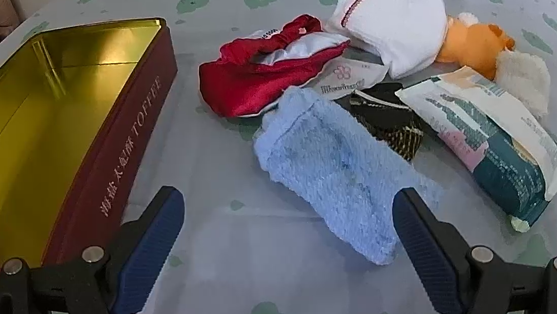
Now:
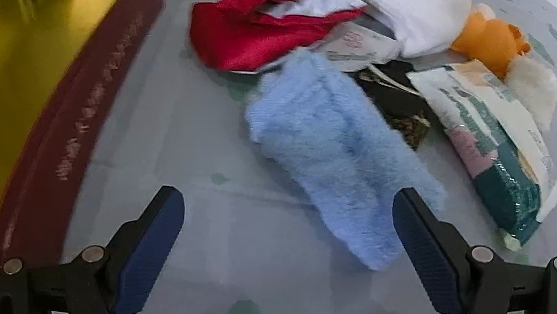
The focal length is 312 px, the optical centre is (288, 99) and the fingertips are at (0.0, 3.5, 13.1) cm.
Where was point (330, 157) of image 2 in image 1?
[326, 172]
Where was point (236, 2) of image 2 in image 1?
[231, 57]
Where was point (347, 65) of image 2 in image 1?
[338, 94]
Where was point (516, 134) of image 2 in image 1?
[507, 123]
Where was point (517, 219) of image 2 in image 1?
[520, 201]
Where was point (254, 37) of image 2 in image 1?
[254, 84]
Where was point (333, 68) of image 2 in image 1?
[320, 98]
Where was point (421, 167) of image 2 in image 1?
[409, 168]
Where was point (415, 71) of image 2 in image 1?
[403, 88]
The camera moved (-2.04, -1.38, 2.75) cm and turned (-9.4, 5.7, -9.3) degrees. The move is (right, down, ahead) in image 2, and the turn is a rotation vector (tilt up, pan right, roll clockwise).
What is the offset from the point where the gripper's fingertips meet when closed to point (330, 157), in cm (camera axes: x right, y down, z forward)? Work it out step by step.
In image 1: (326, 172)
Lens distortion: small
Without the rotation = (326, 172) rotated by (9.4, -5.7, 9.3) degrees = (286, 122)
Disparity in x = 286 − 330 = -44 px
Pixels from centre = 286 − 288 = -2 px
Depth = (focal length × move right − pixels from centre × move ahead) / disparity = (312 × (-2.04) − (-2) × 2.75) / (-44) = (-636.48 − (-5.5)) / (-44) = -630.98 / (-44) = 14.3 cm
Right of the camera = (x − centre x) × depth / focal length = (330 − 288) × 14.3 / 312 = 1.9 cm
Down from the camera = (y − centre y) × depth / focal length = (157 − 99) × 14.3 / 312 = 2.7 cm
Offset = (right, down, depth) − fingertips = (1.9, 2.7, 14.3) − (0.0, 3.5, 13.1) = (1.9, -0.8, 1.2) cm
Would closing now pinch that exact spot? maybe
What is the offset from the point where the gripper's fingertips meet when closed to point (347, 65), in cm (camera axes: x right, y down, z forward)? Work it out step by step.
In image 1: (338, 94)
Lens distortion: small
Without the rotation = (338, 94) rotated by (9.4, -5.7, 9.3) degrees = (311, 48)
Disparity in x = 311 − 347 = -36 px
Pixels from centre = 311 − 288 = 23 px
Depth = (focal length × move right − pixels from centre × move ahead) / disparity = (312 × (-2.04) − 23 × 2.75) / (-36) = (-636.48 − 63.25) / (-36) = -699.73 / (-36) = 19.4 cm
Right of the camera = (x − centre x) × depth / focal length = (347 − 288) × 19.4 / 312 = 3.7 cm
Down from the camera = (y − centre y) × depth / focal length = (65 − 99) × 19.4 / 312 = -2.1 cm
Offset = (right, down, depth) − fingertips = (3.7, -2.1, 19.4) − (0.0, 3.5, 13.1) = (3.7, -5.6, 6.3) cm
Would closing now pinch that exact spot? no
